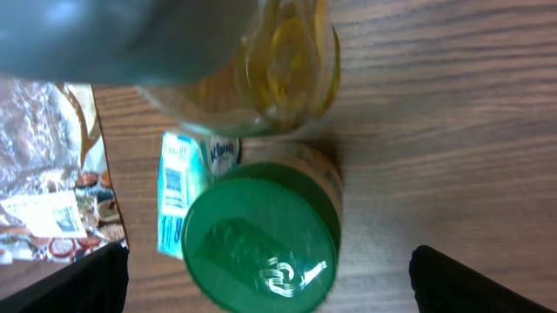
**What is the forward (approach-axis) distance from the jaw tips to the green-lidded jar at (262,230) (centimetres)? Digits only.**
1.7

